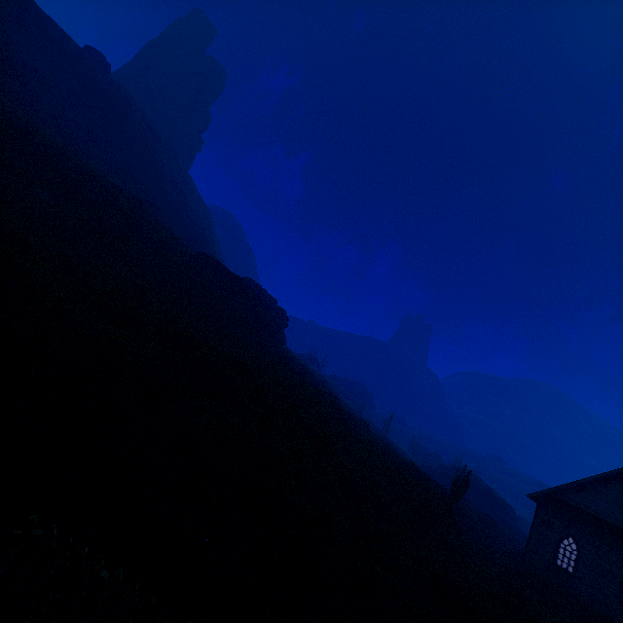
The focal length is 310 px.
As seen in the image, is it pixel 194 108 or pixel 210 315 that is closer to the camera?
pixel 210 315

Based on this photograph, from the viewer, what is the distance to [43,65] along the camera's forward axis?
32844mm

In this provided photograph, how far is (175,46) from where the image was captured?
197 feet

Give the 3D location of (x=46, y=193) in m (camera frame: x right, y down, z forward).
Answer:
(-16.47, -7.34, 19.34)

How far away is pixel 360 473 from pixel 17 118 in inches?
1292

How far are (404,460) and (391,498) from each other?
14.4 meters

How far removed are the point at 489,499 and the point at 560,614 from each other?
32342 millimetres

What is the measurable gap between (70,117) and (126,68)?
30.1 m

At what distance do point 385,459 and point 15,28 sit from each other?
5170 centimetres

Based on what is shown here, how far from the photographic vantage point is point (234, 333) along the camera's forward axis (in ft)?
89.3

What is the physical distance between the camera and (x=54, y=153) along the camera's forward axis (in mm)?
22594

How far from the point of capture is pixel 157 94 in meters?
57.9

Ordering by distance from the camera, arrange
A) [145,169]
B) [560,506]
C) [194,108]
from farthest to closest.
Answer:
[194,108], [145,169], [560,506]

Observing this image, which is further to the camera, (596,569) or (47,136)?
(47,136)

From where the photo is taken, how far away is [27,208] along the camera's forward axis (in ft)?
56.7

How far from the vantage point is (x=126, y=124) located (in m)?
43.2

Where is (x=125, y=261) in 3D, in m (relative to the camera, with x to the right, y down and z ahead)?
(-13.49, -3.63, 22.55)

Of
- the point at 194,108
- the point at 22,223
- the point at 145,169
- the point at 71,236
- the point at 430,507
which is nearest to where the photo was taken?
the point at 22,223

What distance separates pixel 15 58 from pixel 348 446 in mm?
45620

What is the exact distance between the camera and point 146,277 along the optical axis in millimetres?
23719

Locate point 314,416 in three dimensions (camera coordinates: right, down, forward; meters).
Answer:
(0.23, 7.08, 21.06)

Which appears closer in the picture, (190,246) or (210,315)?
(210,315)

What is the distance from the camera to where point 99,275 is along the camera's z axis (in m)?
17.3
